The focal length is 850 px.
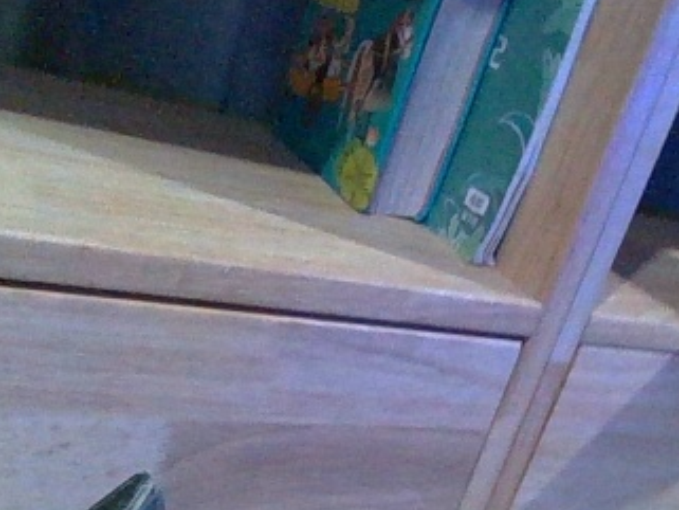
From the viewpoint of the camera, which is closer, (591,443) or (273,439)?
(273,439)

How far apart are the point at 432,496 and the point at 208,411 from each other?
137 millimetres

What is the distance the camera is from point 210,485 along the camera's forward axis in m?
0.356

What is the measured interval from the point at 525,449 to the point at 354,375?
4.80 inches

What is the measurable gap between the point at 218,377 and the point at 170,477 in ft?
0.159

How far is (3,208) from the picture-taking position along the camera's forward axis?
12.07 inches

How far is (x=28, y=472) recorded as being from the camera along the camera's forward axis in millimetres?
320

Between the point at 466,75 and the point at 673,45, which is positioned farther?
the point at 466,75

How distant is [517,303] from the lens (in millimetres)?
386

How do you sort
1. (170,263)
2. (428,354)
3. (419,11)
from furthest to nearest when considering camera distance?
(419,11)
(428,354)
(170,263)

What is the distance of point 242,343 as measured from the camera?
0.334 metres

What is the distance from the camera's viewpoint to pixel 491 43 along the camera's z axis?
443 millimetres

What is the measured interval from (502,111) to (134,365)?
22.4cm

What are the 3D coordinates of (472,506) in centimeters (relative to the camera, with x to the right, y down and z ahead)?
(7.0, 13.2, 42.9)

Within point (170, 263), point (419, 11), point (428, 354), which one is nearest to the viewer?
point (170, 263)

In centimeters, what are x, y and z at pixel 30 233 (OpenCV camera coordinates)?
(-10.1, -0.6, 29.2)

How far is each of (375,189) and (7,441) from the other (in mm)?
224

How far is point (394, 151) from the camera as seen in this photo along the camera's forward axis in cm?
45.1

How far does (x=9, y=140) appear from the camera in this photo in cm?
39.1

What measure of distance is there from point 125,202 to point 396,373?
5.29 inches

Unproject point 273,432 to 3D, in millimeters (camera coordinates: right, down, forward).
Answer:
(-27, 76, 358)

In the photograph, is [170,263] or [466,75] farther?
[466,75]

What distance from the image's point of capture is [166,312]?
316mm
